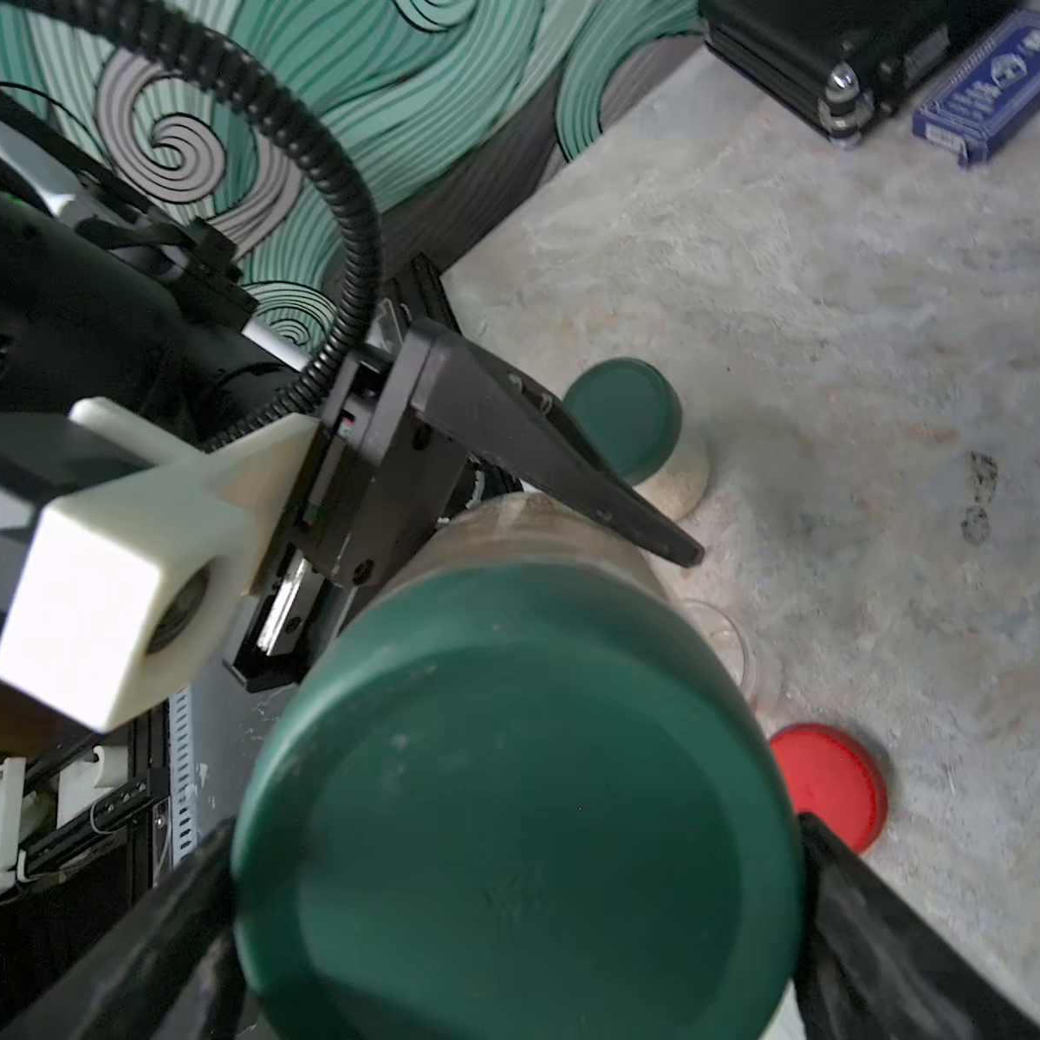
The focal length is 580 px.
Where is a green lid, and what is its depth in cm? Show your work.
Pixel: (519, 839)
Endpoints: (244, 801), (788, 801)
Span in pixels = 788 - 244 = 544 px
True span ≈ 7.3 cm
Distance from the camera = focal length × true span / span in pixels = 580 × 7.3 / 544 = 7.8 cm
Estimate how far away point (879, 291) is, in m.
0.428
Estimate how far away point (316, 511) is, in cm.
15.5
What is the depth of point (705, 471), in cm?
43.8
